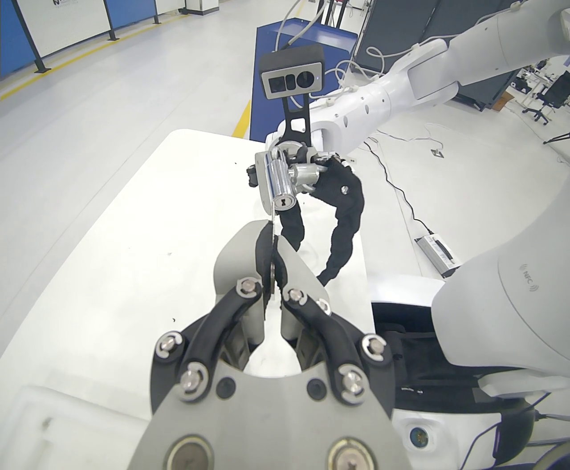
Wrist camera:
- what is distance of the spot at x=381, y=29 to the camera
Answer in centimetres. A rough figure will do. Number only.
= 277
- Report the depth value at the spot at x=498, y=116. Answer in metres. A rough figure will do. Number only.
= 3.28
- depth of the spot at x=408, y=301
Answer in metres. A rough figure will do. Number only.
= 0.72
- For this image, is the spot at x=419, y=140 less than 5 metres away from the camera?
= yes
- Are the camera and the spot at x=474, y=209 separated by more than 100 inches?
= no
